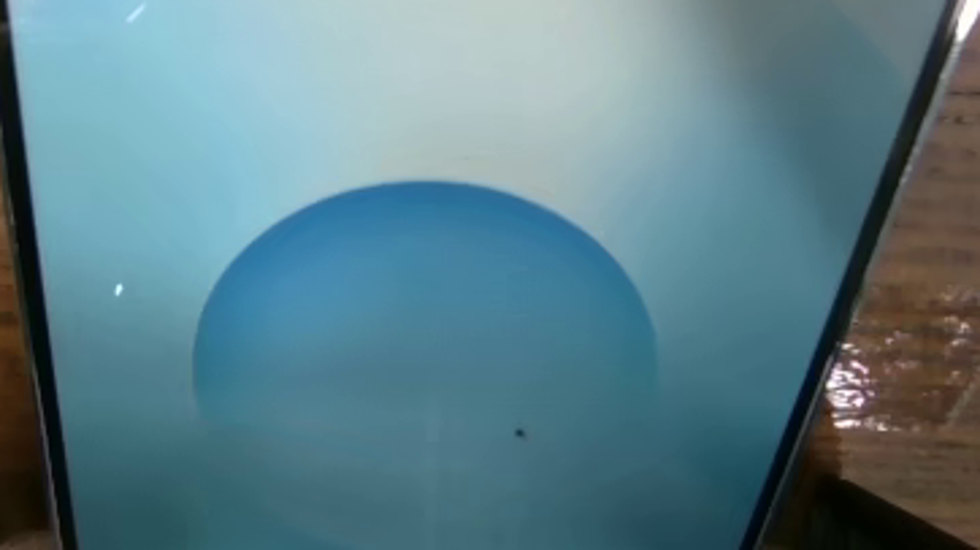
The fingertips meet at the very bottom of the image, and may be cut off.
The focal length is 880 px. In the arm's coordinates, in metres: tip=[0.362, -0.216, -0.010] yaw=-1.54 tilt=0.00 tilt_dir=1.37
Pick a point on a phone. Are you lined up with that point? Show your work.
Phone: at (464, 82)
Where the gripper would land: (374, 527)
Error right in the picture: about 0.007 m
Error up in the picture: about 0.052 m
Picture right, in the arm's axes = (cos(yaw), sin(yaw)) = (cos(-1.54), sin(-1.54)) = (0.031, -1.000)
Picture up, in the arm's axes = (-sin(yaw), cos(yaw)) = (1.000, 0.031)
Move = error right * picture right + error up * picture up = 0.007 * (0.031, -1.000) + 0.052 * (1.000, 0.031) = (0.052, -0.005) m
New position = tip + move = (0.362, -0.216) + (0.052, -0.005) = (0.414, -0.221) m
Length of the move = sqrt(0.052^2 + (-0.005)^2) = 0.052 m
Lined up (within 0.02 m)? 0.052 >= 0.02, so no
